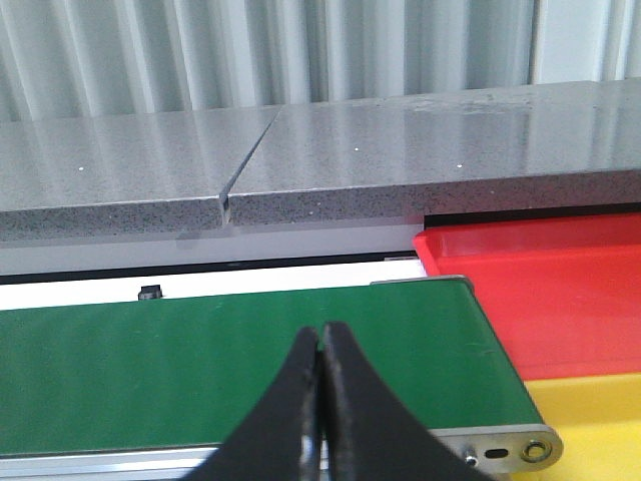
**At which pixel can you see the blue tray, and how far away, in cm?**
blue tray not found

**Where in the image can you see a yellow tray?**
column 590, row 416

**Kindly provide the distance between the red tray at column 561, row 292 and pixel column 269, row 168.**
35.3 cm

